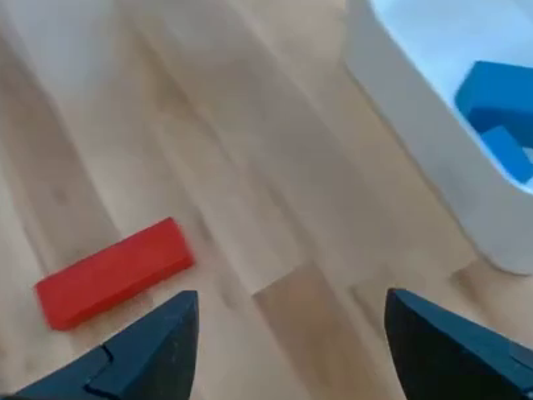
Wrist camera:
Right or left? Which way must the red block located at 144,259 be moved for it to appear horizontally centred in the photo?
right

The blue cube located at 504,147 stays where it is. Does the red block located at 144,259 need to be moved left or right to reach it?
right

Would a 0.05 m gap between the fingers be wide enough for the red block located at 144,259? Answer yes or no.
yes

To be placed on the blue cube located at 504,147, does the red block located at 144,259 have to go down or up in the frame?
up

